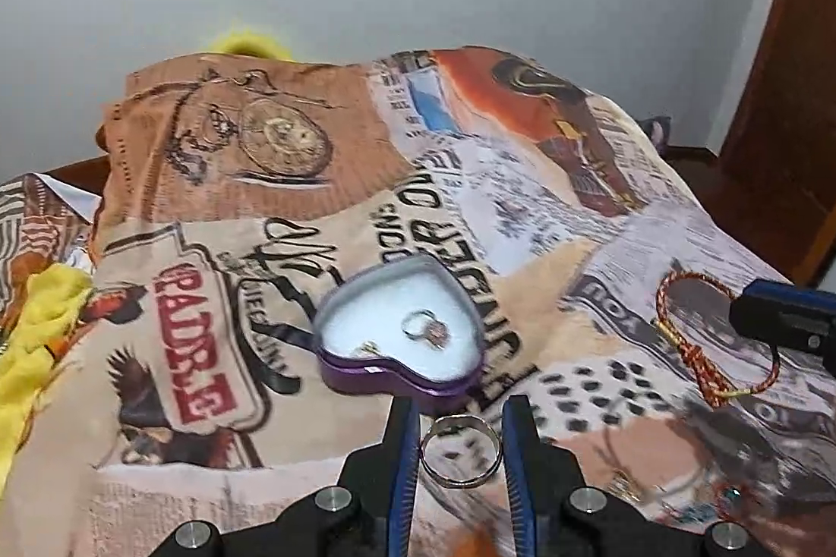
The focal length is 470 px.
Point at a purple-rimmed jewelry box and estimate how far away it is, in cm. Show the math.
Location: (349, 375)
Endpoints: (319, 307), (483, 348)
Span in the image = sqrt((483 - 319)**2 + (348 - 307)**2) = 169 px
Physical span ~ 9.9 cm
Depth = focal length * physical span / span in the image = 470 * 9.9 / 169 = 27.5 cm
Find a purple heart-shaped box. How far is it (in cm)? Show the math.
Location: (370, 309)
Endpoints: (318, 307), (484, 348)
Span in the image = sqrt((484 - 318)**2 + (348 - 307)**2) = 171 px
Physical span ~ 9.9 cm
Depth = focal length * physical span / span in the image = 470 * 9.9 / 171 = 27.2 cm
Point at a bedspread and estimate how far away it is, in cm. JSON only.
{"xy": [257, 183], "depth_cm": 47.1}
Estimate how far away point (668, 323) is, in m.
0.302
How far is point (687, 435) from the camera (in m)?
0.216
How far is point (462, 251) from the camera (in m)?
0.355
